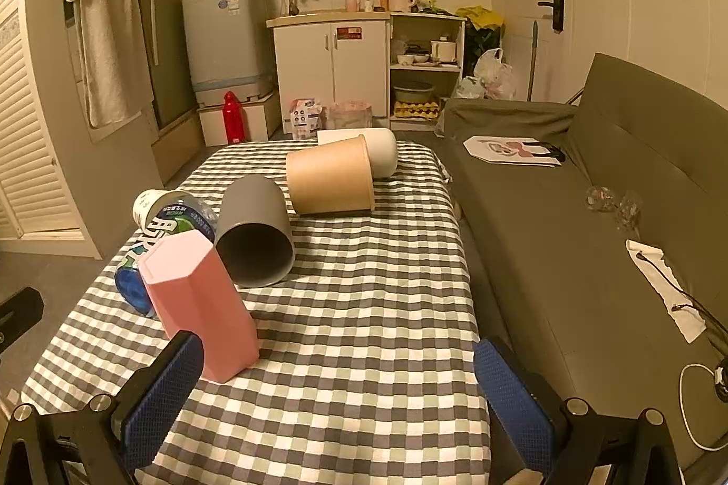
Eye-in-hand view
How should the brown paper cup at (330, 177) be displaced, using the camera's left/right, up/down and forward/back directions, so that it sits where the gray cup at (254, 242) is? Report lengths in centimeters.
Left: 7.6 cm, down: 6.5 cm, back: 0.7 cm
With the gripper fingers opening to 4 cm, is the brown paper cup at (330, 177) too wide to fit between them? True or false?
True
